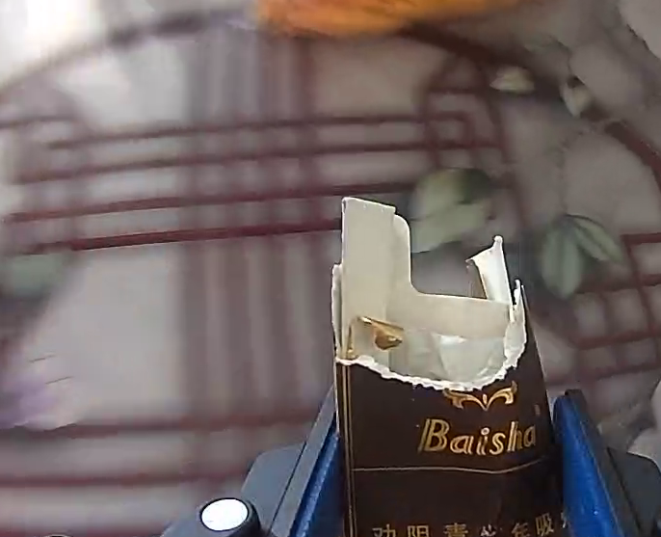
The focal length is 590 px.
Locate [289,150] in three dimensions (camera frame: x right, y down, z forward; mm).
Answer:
(-16, -43, 218)

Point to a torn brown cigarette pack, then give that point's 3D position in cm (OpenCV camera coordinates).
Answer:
(453, 479), at (2.1, 3.8, 9.9)

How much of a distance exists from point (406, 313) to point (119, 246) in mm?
128

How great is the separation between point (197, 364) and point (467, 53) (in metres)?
0.17

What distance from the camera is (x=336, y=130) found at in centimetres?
22.3

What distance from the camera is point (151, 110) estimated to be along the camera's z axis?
225 millimetres

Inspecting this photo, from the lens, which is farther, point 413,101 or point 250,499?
point 413,101

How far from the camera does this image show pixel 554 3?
10.32 inches

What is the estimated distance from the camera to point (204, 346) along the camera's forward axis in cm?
18.8

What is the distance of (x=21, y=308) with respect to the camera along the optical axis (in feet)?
0.62

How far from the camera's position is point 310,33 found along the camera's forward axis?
24.2 cm

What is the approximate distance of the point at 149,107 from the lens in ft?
0.74

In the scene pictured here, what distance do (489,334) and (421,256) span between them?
0.304 ft

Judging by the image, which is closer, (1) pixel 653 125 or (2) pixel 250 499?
(2) pixel 250 499

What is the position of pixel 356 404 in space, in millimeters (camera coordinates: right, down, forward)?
(4, 23, 101)

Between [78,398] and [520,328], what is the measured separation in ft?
0.47

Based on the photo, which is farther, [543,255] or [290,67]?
[290,67]

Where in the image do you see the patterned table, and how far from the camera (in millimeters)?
[72,285], 194 millimeters

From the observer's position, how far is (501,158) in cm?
22.1
